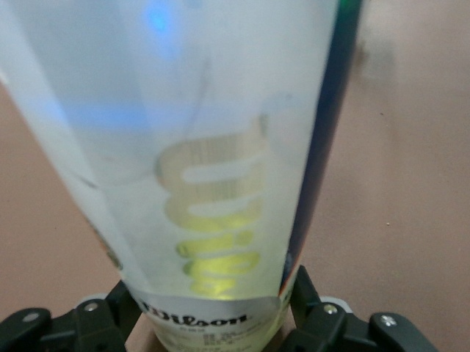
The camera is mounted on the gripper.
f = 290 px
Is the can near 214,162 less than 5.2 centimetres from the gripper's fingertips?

no

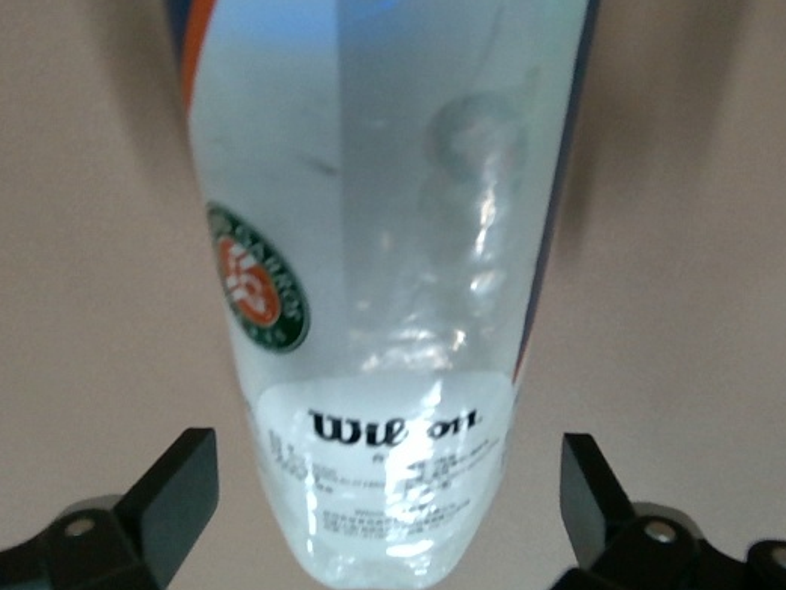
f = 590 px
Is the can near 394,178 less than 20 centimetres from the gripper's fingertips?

yes

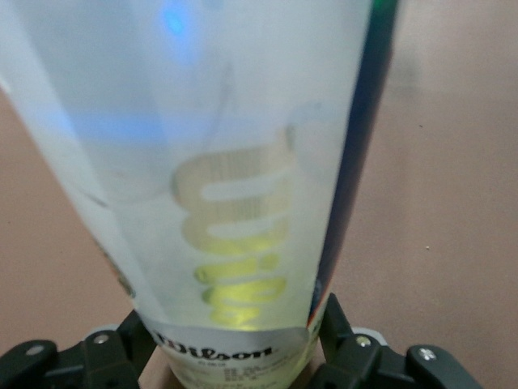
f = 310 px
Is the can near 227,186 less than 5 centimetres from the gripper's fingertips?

no

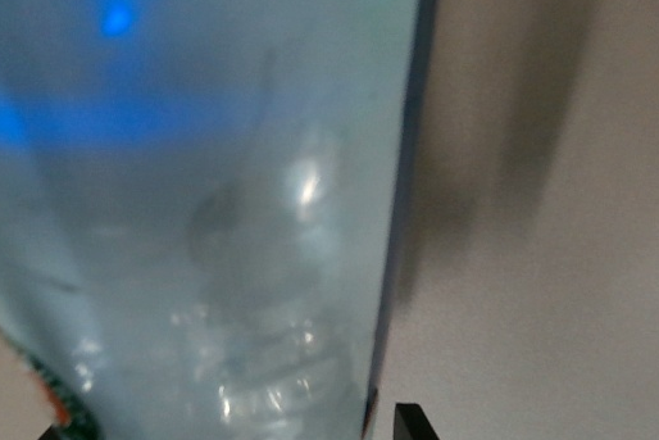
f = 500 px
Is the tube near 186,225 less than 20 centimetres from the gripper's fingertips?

yes

